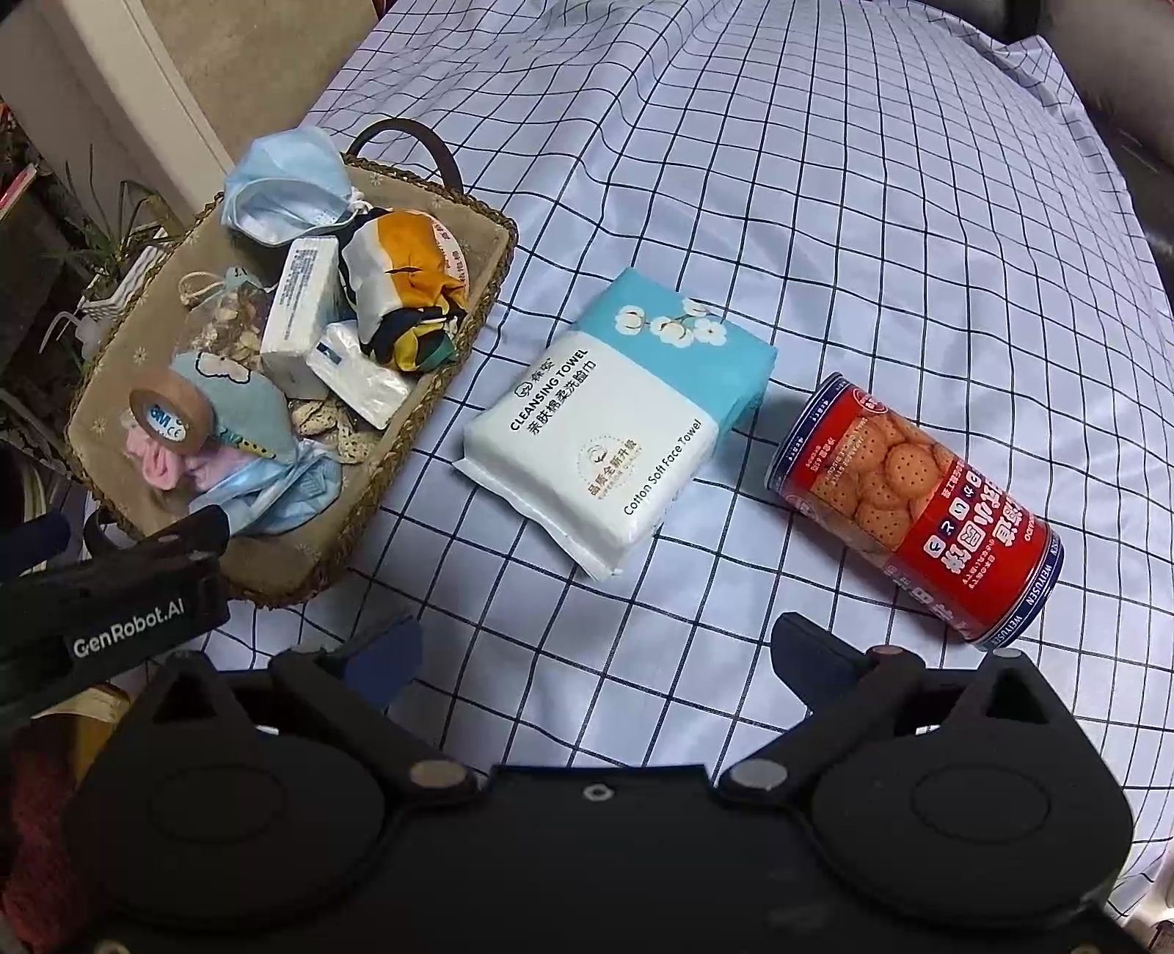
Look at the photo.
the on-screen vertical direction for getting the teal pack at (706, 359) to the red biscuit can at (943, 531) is down
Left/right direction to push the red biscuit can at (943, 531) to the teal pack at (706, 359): left.
